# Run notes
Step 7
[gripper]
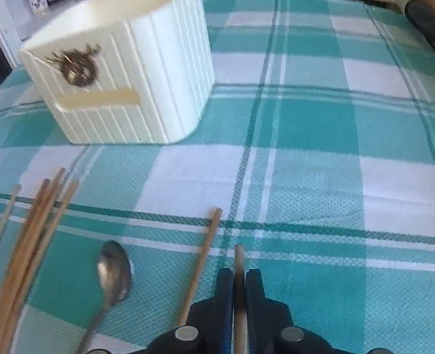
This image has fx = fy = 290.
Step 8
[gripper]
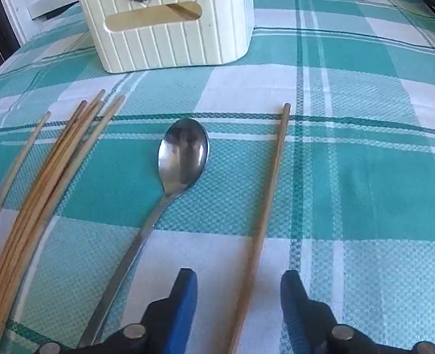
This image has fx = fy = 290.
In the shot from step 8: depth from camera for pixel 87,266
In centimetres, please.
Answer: 14.6 centimeters
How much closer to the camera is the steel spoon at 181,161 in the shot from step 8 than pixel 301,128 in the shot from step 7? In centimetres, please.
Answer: 9.0 centimeters
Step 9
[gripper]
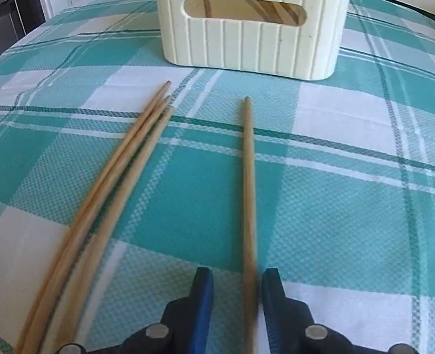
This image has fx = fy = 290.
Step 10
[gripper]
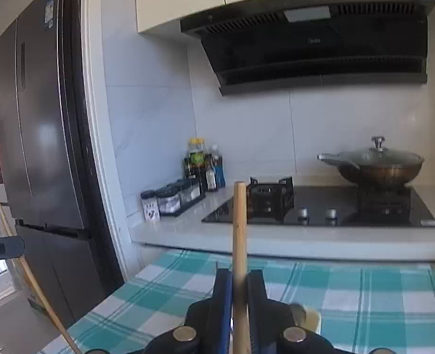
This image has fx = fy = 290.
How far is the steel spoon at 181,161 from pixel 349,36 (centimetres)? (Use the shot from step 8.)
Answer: 26.0 centimeters
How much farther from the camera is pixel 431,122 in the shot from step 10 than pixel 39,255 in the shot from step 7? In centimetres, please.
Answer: 74.5 centimeters
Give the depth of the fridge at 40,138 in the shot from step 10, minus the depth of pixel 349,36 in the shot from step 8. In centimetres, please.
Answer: 76.2 centimeters
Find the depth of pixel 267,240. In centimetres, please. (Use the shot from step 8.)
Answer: 14.3 centimeters
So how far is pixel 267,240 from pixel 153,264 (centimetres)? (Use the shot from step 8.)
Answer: 6.0 centimeters
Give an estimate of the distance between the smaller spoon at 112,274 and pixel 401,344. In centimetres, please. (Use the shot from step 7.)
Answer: 19.2 centimeters
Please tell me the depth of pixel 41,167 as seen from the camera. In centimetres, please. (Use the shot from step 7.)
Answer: 28.3 centimeters
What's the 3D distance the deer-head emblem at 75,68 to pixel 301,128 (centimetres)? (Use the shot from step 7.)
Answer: 20.5 centimeters
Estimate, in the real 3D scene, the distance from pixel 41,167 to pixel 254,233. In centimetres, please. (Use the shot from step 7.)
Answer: 24.6 centimeters
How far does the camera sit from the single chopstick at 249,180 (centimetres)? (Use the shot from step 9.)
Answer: 15.8 centimeters
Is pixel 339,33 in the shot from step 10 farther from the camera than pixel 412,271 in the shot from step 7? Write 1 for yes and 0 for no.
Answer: 1
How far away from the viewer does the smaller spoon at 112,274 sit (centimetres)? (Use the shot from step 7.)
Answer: 17.4 centimeters
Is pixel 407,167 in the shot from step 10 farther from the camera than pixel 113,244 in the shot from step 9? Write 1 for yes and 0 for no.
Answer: 1
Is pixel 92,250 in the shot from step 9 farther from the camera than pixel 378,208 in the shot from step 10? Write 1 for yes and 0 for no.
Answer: 0
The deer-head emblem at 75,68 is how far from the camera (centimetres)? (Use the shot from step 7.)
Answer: 20.6 centimeters
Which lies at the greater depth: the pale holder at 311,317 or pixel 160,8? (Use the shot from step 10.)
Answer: pixel 160,8
